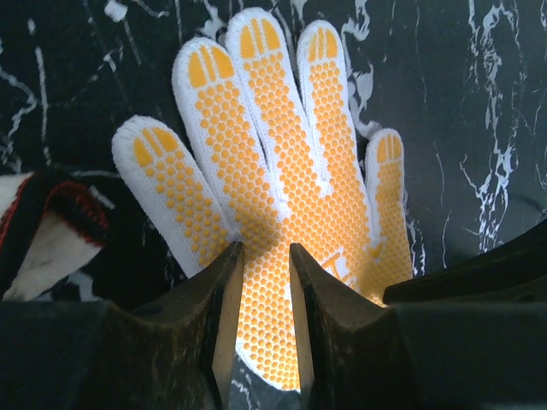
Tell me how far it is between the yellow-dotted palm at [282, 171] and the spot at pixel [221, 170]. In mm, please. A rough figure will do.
30 mm
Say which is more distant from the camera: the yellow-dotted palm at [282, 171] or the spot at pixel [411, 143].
The spot at pixel [411, 143]
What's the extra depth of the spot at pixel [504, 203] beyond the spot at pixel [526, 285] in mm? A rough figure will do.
165 mm
